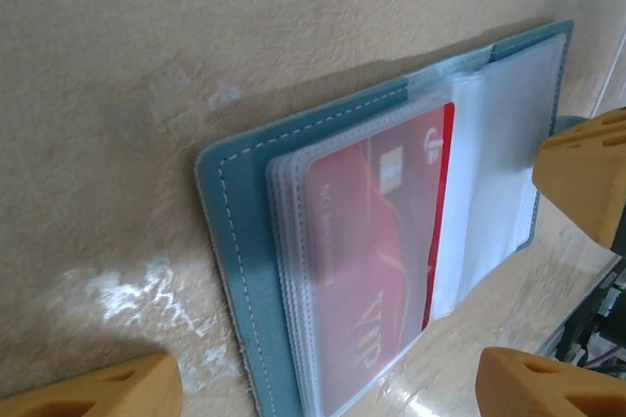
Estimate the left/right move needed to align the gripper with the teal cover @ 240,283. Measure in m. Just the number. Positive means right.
-0.019

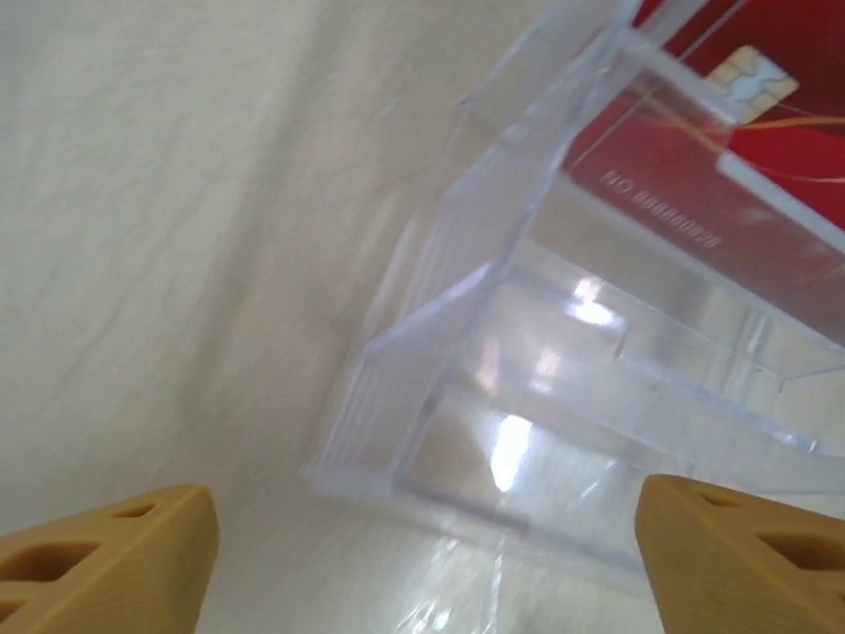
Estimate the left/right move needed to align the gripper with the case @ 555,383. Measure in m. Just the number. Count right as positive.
+0.034

